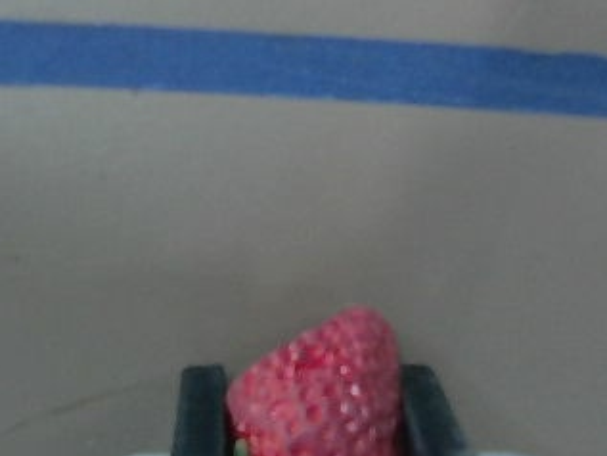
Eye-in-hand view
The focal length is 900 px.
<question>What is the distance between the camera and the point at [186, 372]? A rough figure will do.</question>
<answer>15 cm</answer>
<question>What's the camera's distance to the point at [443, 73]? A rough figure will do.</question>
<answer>14 cm</answer>
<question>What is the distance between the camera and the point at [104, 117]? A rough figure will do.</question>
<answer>14 cm</answer>
